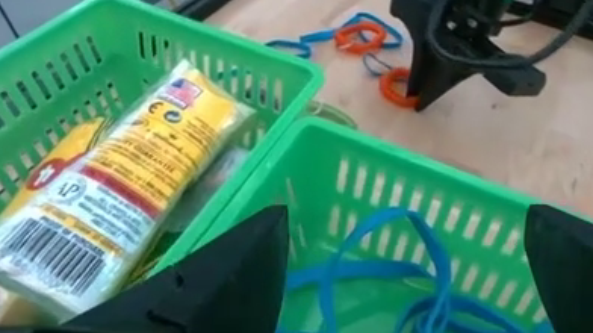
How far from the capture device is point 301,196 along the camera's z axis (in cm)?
18.2

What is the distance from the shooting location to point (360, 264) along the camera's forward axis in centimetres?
18.9

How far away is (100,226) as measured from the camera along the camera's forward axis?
5.70 inches

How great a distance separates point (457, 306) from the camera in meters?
0.173

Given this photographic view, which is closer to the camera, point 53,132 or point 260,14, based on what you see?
point 53,132

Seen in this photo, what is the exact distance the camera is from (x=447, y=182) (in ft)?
0.521

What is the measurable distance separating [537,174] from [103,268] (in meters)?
0.382

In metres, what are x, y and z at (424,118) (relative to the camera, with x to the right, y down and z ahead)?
(0.124, -0.046, 0.460)

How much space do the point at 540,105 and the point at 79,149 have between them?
0.434 meters

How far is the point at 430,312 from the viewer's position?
0.170 meters

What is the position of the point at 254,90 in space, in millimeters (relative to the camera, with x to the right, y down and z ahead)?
(-17, -32, 207)

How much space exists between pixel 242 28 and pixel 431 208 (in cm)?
43.3

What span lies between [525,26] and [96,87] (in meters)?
0.515

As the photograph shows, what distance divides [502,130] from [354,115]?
0.473ft

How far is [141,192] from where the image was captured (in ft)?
0.505

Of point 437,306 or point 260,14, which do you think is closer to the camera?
point 437,306

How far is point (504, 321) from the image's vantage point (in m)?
0.164

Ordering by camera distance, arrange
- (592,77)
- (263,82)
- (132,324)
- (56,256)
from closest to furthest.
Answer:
1. (132,324)
2. (56,256)
3. (263,82)
4. (592,77)

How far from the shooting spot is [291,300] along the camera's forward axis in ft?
0.599

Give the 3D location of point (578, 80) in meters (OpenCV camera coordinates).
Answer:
(0.310, -0.093, 0.497)

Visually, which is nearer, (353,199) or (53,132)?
(353,199)

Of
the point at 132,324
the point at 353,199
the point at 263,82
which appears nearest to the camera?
the point at 132,324

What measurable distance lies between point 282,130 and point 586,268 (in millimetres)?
109
